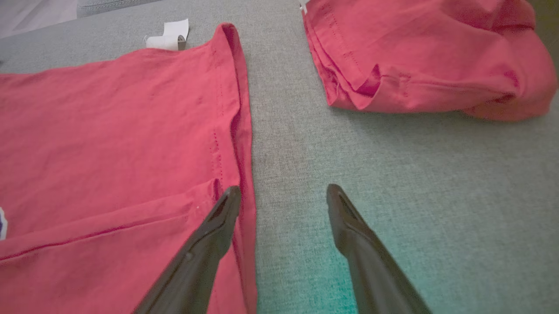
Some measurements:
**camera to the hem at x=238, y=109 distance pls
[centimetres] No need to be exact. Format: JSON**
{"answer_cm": 15}

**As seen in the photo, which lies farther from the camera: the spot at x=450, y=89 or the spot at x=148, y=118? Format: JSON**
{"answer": "spot at x=148, y=118"}

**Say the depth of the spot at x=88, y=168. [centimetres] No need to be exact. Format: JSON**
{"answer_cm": 13}

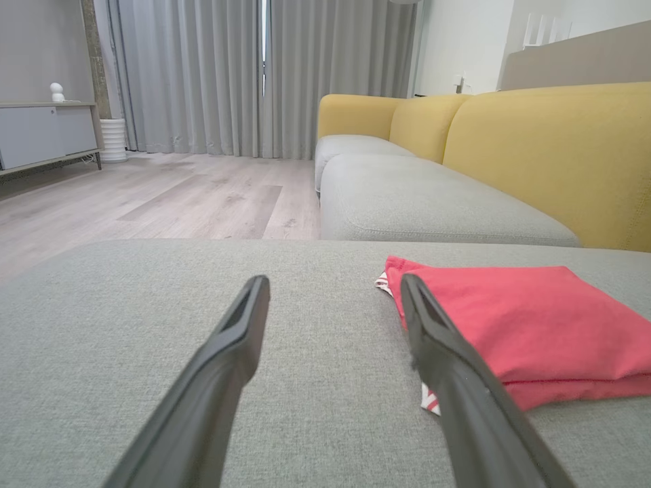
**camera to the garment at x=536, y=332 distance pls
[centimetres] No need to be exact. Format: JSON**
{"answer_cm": 23}

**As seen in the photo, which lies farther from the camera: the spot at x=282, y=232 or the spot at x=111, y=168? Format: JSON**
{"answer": "spot at x=111, y=168"}

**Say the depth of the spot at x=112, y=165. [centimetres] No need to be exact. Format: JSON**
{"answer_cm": 287}

